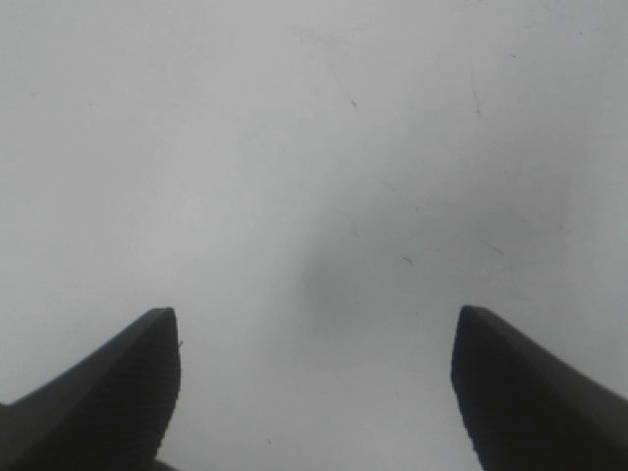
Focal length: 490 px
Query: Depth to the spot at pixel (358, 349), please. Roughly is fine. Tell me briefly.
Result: 9 inches, roughly.
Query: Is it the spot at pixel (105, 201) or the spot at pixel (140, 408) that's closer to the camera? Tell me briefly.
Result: The spot at pixel (140, 408) is the nearer one.
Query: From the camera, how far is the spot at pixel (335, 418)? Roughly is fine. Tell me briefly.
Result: Approximately 9 inches.
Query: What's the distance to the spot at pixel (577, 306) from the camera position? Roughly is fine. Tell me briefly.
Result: Approximately 9 inches.
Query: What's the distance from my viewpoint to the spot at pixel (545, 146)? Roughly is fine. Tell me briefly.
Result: It's about 9 inches away.
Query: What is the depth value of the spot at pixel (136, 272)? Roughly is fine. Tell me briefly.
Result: About 9 inches from the camera.
